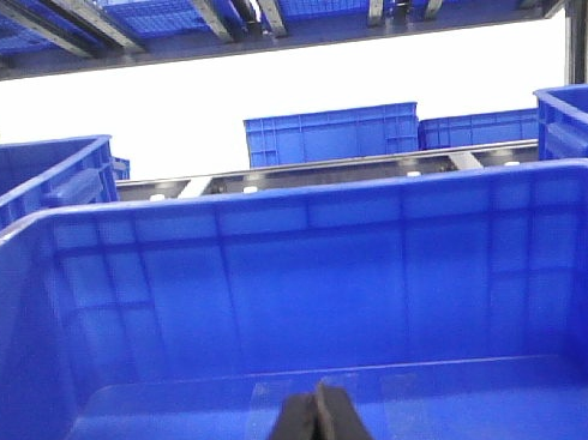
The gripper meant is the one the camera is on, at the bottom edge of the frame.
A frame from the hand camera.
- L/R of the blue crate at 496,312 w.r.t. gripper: Right
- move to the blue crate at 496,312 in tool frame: 146 mm right, 122 mm down, 331 mm forward
